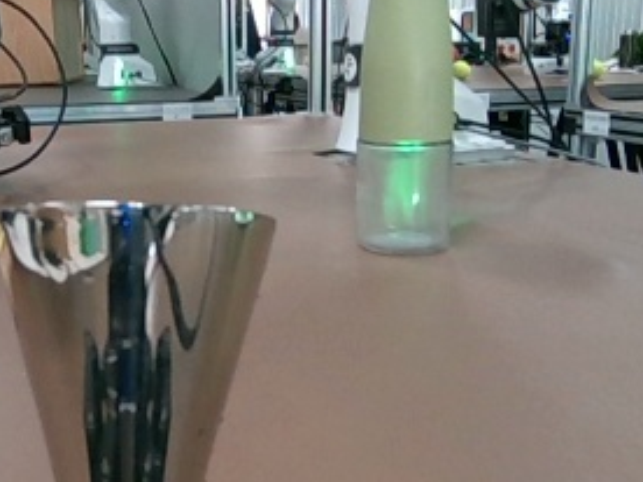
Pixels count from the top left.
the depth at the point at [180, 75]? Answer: 108.9 inches
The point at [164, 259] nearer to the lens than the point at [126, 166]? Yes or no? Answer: yes
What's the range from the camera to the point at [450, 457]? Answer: 14.4 inches
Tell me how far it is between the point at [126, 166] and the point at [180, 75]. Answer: 65.6 inches
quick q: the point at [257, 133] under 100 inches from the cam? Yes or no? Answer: yes
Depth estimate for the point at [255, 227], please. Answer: 4.8 inches
